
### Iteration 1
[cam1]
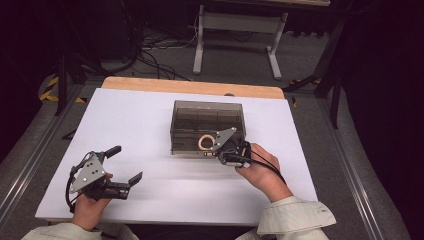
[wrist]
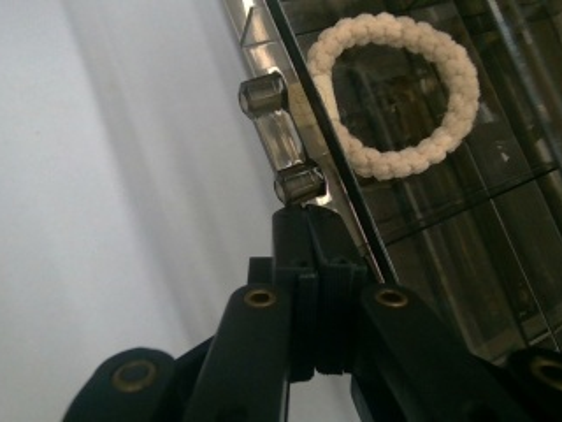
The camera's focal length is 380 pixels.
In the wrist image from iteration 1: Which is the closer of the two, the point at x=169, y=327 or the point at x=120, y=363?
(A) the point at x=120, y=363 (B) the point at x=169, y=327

A

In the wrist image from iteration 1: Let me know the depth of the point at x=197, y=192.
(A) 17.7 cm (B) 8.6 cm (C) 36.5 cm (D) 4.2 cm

A


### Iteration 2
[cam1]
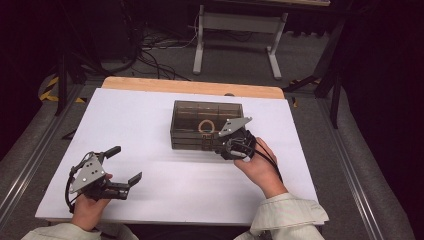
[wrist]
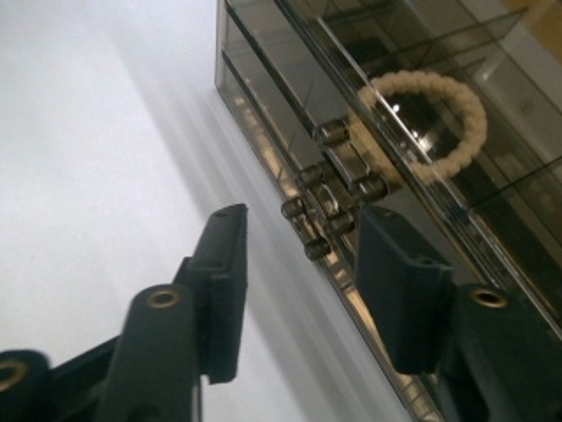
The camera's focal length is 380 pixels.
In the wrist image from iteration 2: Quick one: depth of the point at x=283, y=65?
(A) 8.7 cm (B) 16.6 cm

B

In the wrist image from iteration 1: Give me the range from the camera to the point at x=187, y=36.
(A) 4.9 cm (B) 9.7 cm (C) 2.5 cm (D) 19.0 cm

D

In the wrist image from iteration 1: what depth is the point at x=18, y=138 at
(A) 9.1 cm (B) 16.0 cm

B

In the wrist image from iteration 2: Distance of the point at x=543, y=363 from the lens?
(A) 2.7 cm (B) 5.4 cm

B

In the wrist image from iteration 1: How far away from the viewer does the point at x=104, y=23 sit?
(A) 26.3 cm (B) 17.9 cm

B

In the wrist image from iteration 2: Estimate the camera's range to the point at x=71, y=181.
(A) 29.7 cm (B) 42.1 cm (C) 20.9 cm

C

